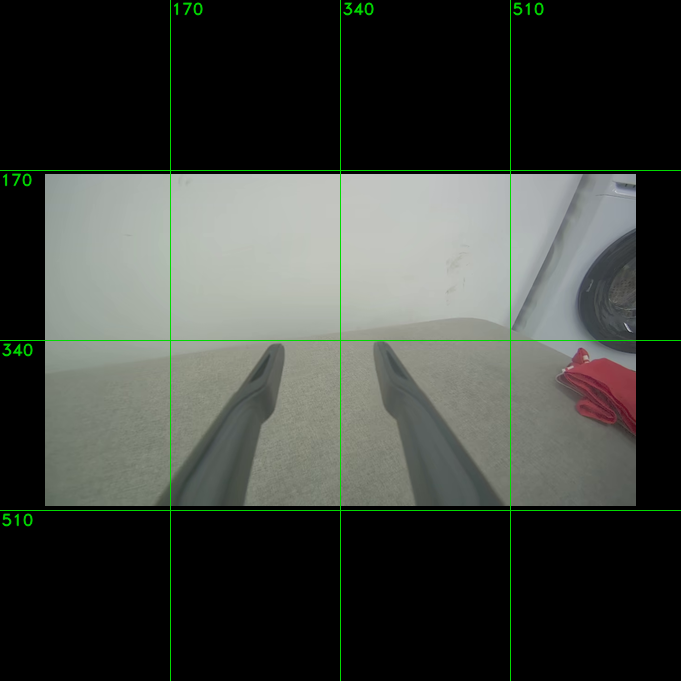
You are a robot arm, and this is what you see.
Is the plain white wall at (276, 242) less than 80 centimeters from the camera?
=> yes
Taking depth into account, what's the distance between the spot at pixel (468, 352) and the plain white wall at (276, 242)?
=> 44.8 centimeters
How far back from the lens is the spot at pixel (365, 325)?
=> 69.5 centimeters
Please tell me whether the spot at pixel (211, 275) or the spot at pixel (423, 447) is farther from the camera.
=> the spot at pixel (211, 275)
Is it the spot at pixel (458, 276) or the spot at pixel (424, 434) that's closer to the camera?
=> the spot at pixel (424, 434)
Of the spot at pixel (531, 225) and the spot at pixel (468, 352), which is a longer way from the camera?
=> the spot at pixel (531, 225)
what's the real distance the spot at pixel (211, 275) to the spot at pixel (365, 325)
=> 42.5 centimeters
